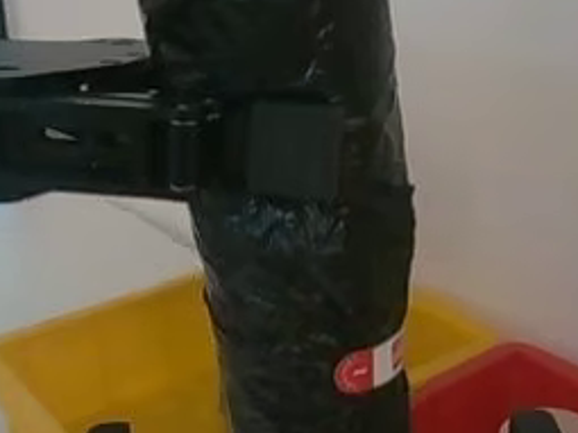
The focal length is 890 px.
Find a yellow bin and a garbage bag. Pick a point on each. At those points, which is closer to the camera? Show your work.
Yellow bin: at (132, 359), depth: about 55.5 cm
Garbage bag: at (304, 275), depth: about 19.0 cm
Comparison: 19.0 < 55.5
Closer: garbage bag
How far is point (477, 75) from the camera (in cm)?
49.3
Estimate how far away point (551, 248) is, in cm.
48.7
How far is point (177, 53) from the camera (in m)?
0.180
